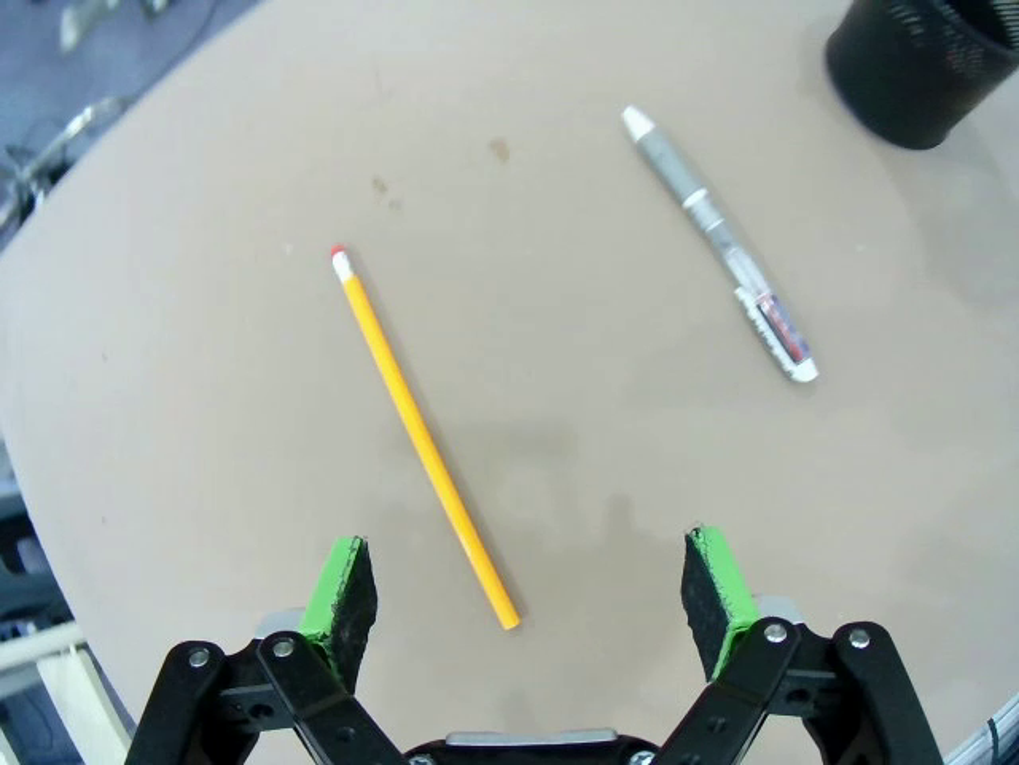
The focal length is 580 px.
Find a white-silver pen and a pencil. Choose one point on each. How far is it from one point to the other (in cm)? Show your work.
White-silver pen: pixel (722, 243), depth ≈ 22.8 cm
Pencil: pixel (421, 429), depth ≈ 24.3 cm
Gap in the image plane ≈ 15.0 cm
Depth gap = 24.3 - 22.8 = 1.5 cm
Total distance = √(gap in the image plane² + depth gap²) = √(15.0² + 1.5²) = 15.1 cm
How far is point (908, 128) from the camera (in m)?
0.207
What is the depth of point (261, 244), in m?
0.262
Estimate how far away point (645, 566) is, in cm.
23.2
